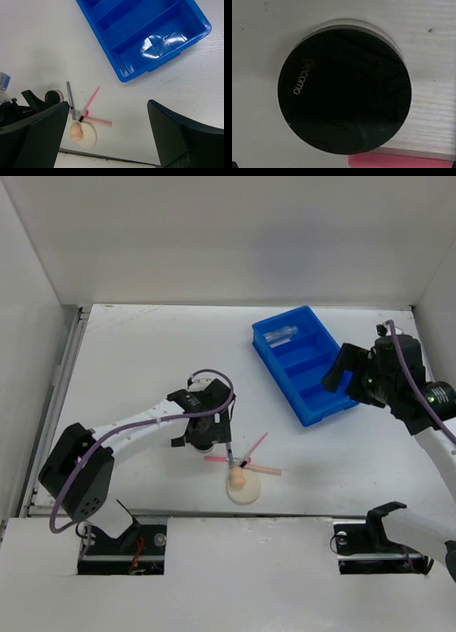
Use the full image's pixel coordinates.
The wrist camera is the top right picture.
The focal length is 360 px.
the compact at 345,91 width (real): 2.4 inches.
